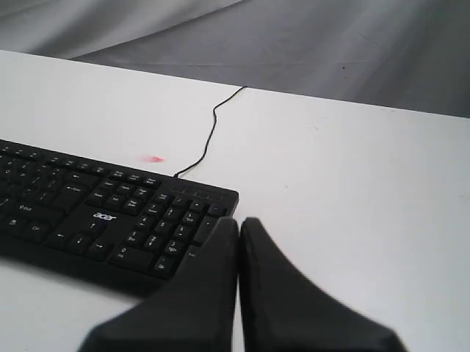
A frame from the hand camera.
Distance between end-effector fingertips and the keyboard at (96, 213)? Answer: The keyboard at (96, 213) is located 10 in from the end effector's fingertips.
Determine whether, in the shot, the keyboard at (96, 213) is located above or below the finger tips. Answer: The keyboard at (96, 213) appears above the finger tips in the shot.
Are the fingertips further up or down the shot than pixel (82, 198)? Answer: The fingertips are further down in the shot.
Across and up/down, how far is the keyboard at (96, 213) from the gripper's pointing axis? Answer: To center the keyboard at (96, 213) on the tool axis, the gripper moves 5 in to the left and 4 in down.
